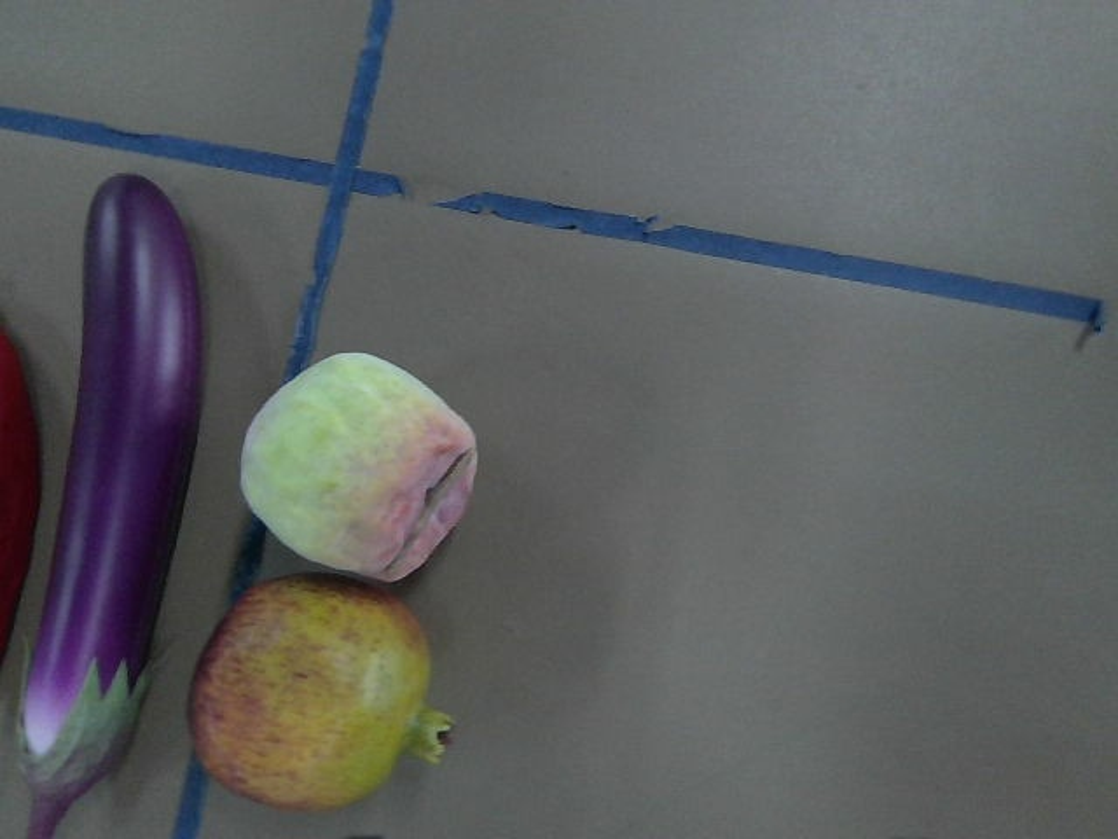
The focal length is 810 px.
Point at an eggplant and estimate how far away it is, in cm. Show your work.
Position in the image: (133, 437)
Endpoints: (79, 795), (160, 190)
Size in pixels = √((160 - 79)² + (795 - 190)²) = 610 px
Real size ≈ 23.4 cm
Distance from the camera = focal length · real size / size in pixels = 810 · 23.4 / 610 = 31.1 cm
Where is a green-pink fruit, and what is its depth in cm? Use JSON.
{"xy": [358, 462], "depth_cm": 25.1}
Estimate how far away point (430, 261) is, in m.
0.335
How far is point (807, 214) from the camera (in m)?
0.325
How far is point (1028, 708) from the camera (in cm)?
30.0
